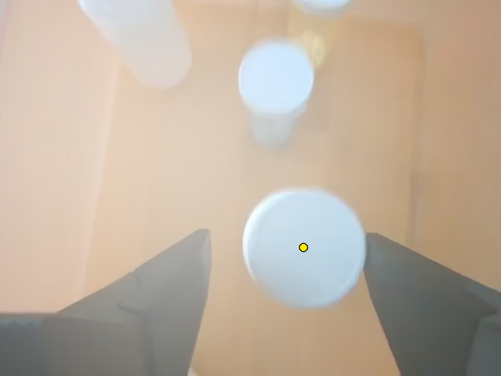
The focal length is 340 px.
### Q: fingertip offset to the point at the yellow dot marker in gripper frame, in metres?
right by 0.002 metres, then up by 0.005 metres, then back by 0.006 metres

